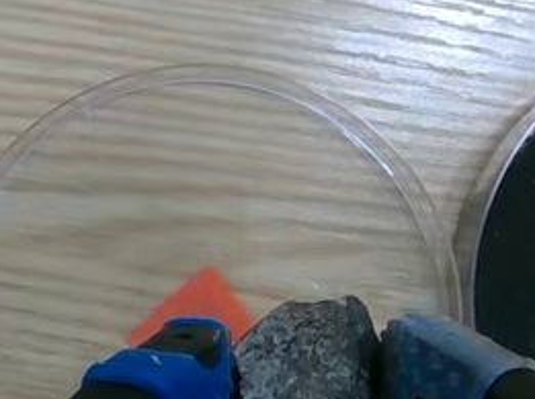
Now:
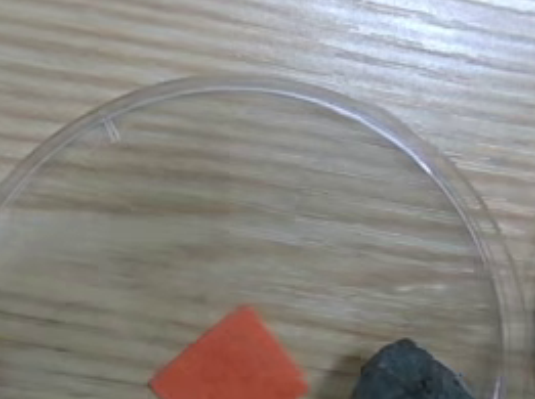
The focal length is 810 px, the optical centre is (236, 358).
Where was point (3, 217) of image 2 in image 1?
out of view
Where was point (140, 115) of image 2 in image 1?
[92, 110]
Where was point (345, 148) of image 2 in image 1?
[270, 135]
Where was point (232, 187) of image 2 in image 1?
[172, 170]
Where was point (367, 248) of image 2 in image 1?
[293, 222]
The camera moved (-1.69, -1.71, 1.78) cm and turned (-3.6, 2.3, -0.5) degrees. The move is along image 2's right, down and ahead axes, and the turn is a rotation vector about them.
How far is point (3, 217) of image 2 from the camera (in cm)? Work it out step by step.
Same point in image 1: out of view, so can't triangulate
Estimated depth ≈ 12.7 cm
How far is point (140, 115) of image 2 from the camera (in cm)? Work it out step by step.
Same point in image 1: (92, 110)
Lens distortion: small
With the camera's turn undone = (92, 110) rotated by (3.6, -2.3, 0.5) degrees = (57, 49)
Disparity in x = 57 - 140 = -83 px
Pixels from centre = 57 - 236 = -179 px
Depth = (focal length · move right - pixels from centre · move ahead) / disparity = (810 · (-1.69) - (-179) · 1.78) / (-83) = (-1368.9 - (-318.62)) / (-83) = -1050.28 / (-83) = 12.7 cm
